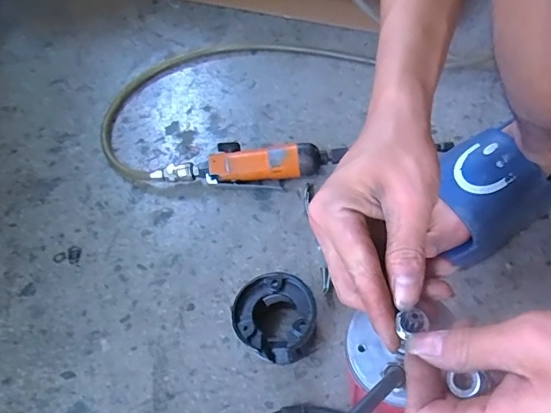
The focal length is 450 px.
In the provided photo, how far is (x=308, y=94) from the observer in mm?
651

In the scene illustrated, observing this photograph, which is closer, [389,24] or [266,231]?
[389,24]

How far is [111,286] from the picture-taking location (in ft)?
1.73

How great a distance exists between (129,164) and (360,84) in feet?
1.10

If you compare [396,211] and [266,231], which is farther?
[266,231]

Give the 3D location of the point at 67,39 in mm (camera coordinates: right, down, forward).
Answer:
(-338, -275, 802)

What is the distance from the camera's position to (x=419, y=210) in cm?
24.6

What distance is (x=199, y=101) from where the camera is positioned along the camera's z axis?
2.203 feet

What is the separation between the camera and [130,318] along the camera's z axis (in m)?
0.50

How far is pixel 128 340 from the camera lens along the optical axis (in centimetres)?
48.8

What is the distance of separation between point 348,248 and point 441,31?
0.568ft

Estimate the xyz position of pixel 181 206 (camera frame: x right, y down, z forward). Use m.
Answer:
(-0.113, 0.000, 0.573)

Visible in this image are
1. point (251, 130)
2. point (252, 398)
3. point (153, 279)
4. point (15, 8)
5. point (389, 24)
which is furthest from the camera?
point (15, 8)

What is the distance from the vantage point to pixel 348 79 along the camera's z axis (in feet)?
2.16

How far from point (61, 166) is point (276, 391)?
418 millimetres

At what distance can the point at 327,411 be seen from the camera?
414 millimetres

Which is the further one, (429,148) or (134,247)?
(134,247)

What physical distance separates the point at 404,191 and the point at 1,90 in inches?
28.34

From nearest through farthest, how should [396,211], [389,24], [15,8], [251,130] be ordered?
[396,211]
[389,24]
[251,130]
[15,8]

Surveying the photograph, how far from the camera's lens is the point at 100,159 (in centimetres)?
63.5

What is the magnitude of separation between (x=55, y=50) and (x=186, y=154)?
13.80 inches

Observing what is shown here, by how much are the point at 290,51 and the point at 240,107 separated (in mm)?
132

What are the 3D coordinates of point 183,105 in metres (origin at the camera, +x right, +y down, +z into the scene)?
(-0.128, -0.144, 0.672)
